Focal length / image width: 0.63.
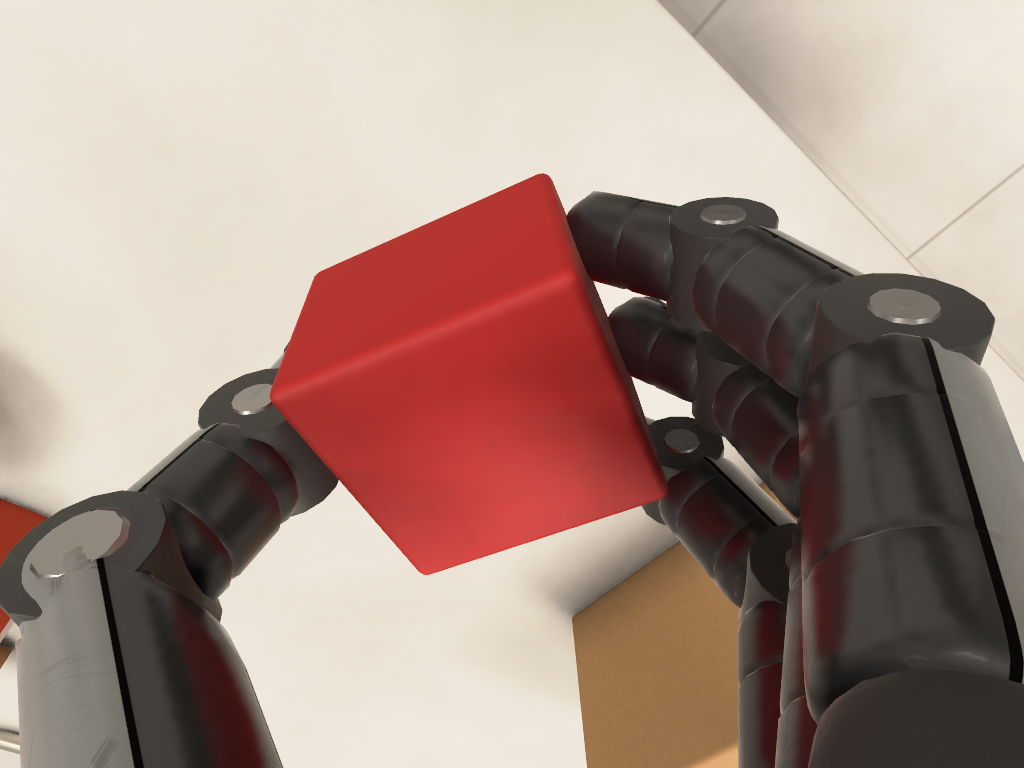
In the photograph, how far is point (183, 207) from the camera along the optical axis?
358mm

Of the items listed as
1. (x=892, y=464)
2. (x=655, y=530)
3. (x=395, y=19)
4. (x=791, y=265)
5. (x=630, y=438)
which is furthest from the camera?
(x=655, y=530)

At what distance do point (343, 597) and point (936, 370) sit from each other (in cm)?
56.3

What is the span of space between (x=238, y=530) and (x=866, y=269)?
39.1 cm

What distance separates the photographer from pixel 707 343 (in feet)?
0.374

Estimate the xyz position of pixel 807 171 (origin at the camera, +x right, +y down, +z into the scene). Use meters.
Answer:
(0.158, -0.114, 0.351)

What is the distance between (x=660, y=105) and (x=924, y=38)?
97.4 centimetres

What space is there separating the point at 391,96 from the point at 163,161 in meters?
0.126

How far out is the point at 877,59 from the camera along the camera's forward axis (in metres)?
1.035

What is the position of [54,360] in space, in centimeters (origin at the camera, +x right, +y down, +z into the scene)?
(-28.9, -1.5, 41.5)

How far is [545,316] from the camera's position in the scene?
0.091m

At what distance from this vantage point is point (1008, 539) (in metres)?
0.048

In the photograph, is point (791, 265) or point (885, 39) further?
point (885, 39)

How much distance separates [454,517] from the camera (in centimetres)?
11.5

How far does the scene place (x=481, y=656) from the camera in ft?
2.028

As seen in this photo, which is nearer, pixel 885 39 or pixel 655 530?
pixel 655 530

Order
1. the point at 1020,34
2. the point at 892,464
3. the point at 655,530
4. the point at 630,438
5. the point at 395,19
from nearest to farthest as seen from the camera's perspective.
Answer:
the point at 892,464 < the point at 630,438 < the point at 395,19 < the point at 655,530 < the point at 1020,34

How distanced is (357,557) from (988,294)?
133.9cm

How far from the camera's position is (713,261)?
9.4 cm

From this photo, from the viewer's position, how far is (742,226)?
3.82 inches

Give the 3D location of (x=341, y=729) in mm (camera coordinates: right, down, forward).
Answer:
(-180, 365, 695)

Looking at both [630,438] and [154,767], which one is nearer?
[154,767]

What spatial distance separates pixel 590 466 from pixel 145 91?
1.075 feet
